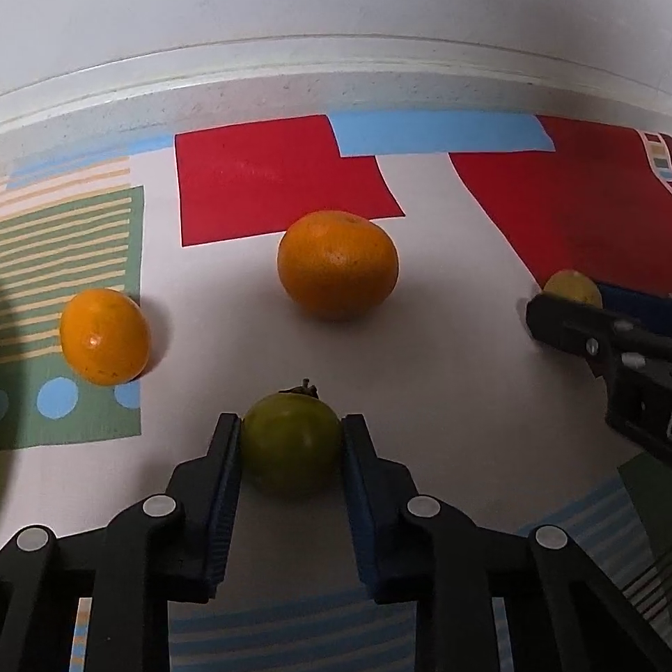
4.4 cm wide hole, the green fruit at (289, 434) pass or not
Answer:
Yep.
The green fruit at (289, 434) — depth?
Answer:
10 cm.
